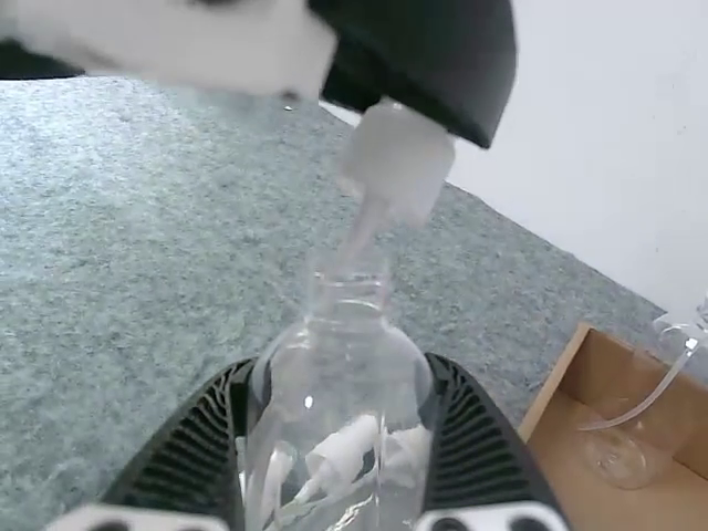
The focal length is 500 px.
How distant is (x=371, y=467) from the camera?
11.1 cm

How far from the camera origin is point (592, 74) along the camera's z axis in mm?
400

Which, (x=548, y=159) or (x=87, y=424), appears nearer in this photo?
(x=87, y=424)

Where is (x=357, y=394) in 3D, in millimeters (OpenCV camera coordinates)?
(-1, 29, 114)

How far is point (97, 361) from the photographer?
0.821 ft

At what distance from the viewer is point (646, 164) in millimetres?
397

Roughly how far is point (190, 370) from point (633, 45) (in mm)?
382

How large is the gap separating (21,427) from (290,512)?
17.2 centimetres

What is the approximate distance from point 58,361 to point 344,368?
0.647ft

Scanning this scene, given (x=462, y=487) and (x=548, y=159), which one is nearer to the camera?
(x=462, y=487)

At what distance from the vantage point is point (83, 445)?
8.56 inches

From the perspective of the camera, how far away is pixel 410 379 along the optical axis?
11.5 centimetres

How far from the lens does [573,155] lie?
0.431m

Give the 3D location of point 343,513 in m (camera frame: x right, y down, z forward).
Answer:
(-0.005, 0.055, 0.110)

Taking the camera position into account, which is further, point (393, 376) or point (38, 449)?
point (38, 449)

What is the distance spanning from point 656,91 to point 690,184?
7.5cm

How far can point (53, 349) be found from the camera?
0.252 meters
